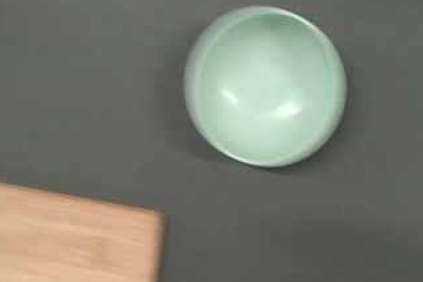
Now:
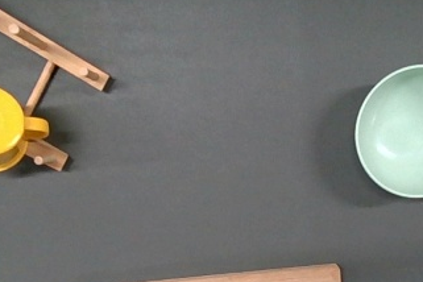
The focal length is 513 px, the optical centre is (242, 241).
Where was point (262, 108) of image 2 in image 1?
[112, 15]
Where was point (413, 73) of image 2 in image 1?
[278, 19]
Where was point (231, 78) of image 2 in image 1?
out of view
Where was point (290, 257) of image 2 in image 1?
[111, 191]
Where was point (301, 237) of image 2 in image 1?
[127, 173]
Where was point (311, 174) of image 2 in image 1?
[152, 106]
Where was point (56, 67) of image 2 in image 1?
out of view
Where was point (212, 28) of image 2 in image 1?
out of view
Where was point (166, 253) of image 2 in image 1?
out of view
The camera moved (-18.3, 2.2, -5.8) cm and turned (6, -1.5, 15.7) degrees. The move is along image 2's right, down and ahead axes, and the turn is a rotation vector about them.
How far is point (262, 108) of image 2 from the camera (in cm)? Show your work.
Same point in image 1: (112, 15)
Lens distortion: small
Without the rotation = (112, 15) rotated by (-6, 1.5, -15.7) degrees = (84, 117)
Shift in x = 84 - 262 = -178 px
Pixels from centre = 84 - 242 = -158 px
Depth = (focal length × move right - pixels from centre × move ahead) / shift = (513 × (-18.3) - (-158) × (-5.8)) / (-178) = (-9387.9 - 916.4) / (-178) = -10304.3 / (-178) = 57.9 cm
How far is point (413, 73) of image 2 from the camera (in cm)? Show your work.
Same point in image 1: (278, 19)
Lens distortion: small
Without the rotation = (278, 19) rotated by (-6, 1.5, -15.7) degrees = (238, 76)
Shift in x = 238 - 413 = -175 px
Pixels from centre = 238 - 242 = -4 px
Depth = (focal length × move right - pixels from centre × move ahead) / shift = (513 × (-18.3) - (-4) × (-5.8)) / (-175) = (-9387.9 - 23.2) / (-175) = -9411.1 / (-175) = 53.8 cm
